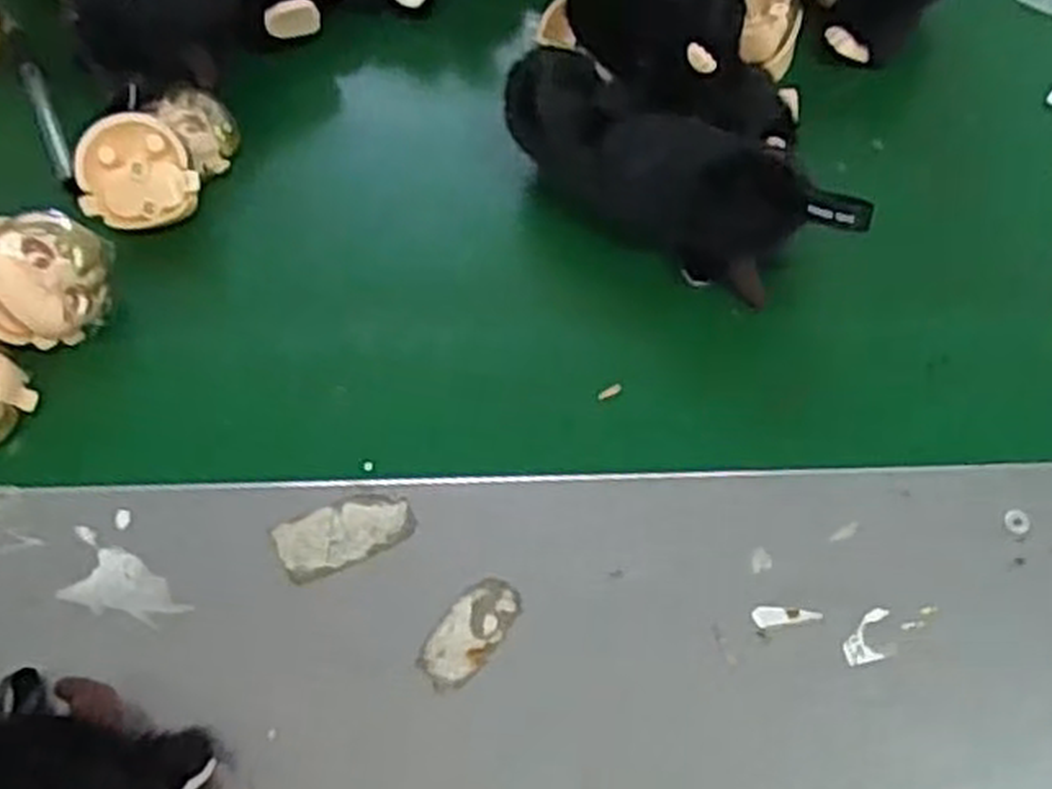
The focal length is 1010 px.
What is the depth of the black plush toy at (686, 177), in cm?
44.0
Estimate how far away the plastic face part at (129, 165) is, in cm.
45.2
